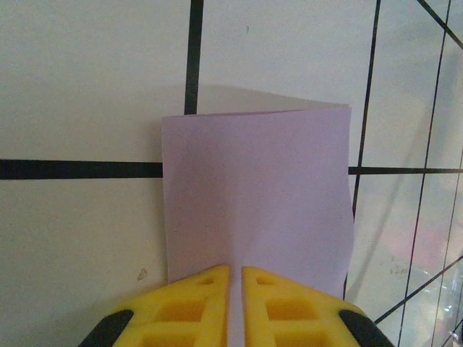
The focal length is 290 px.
Measured from the fingertips, the sheet located at (x=257, y=188) is 3.1 cm away.
